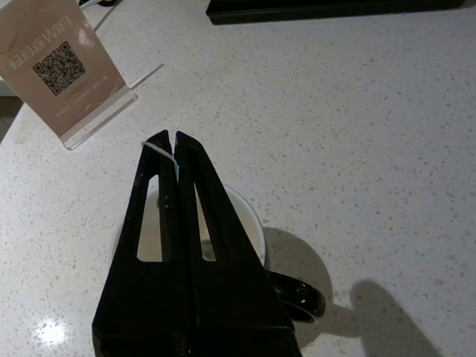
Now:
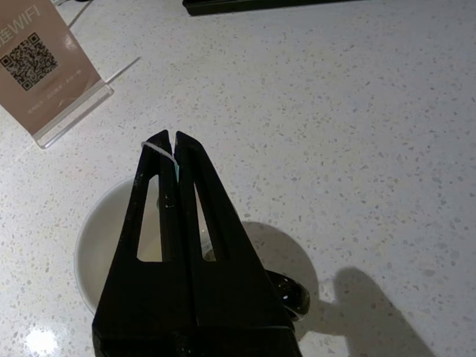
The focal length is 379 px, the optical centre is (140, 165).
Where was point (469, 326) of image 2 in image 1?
[475, 333]
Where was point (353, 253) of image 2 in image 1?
[366, 261]
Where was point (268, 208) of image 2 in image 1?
[286, 215]
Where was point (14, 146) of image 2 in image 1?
[41, 147]
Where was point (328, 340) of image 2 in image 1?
[341, 341]
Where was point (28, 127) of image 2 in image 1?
[56, 129]
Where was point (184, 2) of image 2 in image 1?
[207, 11]
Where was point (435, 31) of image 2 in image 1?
[453, 48]
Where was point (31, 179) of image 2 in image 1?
[58, 179]
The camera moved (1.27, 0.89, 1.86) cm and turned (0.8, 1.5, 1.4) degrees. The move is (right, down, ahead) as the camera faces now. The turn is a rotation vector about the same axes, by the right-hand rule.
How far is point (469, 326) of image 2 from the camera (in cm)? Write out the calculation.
Same point in image 1: (475, 333)
Lens distortion: small
Without the rotation = (475, 333) rotated by (-0.8, -1.5, -1.4) degrees = (464, 327)
Shift in x = 464 - 469 = -5 px, too small to triangulate
Depth: about 20.3 cm
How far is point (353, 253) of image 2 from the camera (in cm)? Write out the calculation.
Same point in image 1: (366, 261)
Lens distortion: small
Without the rotation = (366, 261) rotated by (-0.8, -1.5, -1.4) degrees = (356, 260)
Shift in y = 260 - 253 = 7 px, too small to triangulate
Depth: about 24.2 cm
